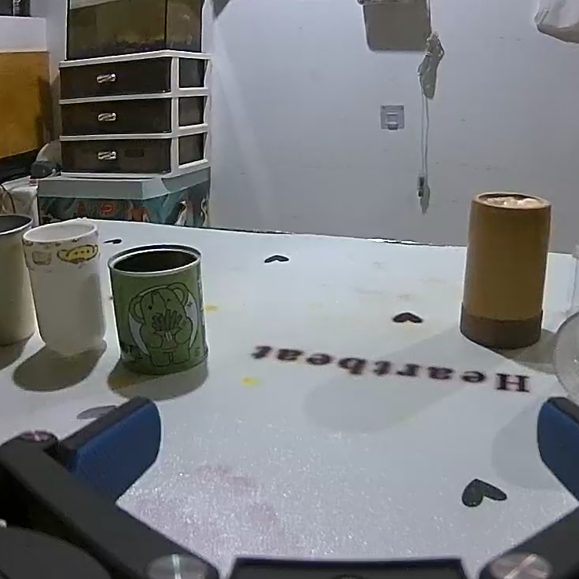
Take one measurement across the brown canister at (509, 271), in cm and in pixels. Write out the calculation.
Real size: about 6.7 cm
Edges: (465, 268), (545, 275)
Apparent size = sqrt((545 - 465)^2 + (275 - 268)^2) = 80 px
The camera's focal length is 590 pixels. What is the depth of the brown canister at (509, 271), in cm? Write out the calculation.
Depth = focal length * real size / apparent size = 590 * 6.7 / 80 = 49.4 cm
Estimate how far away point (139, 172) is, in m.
1.266
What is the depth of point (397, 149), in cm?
134.3
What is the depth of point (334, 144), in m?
1.377
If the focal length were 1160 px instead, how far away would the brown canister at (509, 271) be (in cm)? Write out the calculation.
Depth = focal length * real size / apparent size = 1160 * 6.7 / 80 = 97.2 cm
